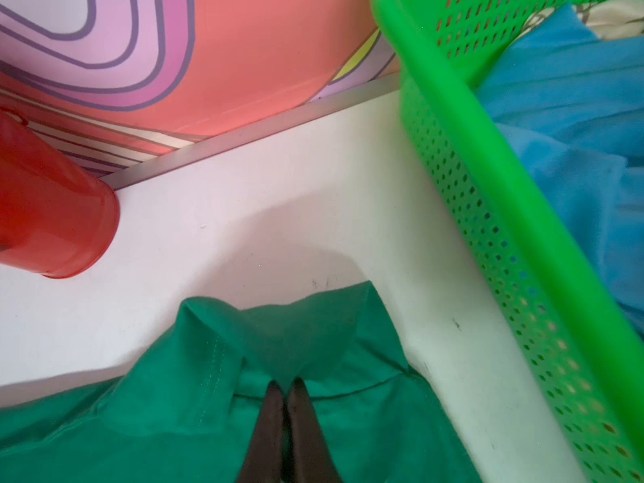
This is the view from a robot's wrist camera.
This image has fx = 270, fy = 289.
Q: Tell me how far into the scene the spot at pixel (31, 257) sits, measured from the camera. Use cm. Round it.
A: approximately 17 cm
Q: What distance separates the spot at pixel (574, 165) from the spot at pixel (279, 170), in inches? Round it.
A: approximately 7 in
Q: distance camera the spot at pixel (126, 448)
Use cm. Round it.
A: approximately 16 cm
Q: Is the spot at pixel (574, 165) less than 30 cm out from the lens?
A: yep
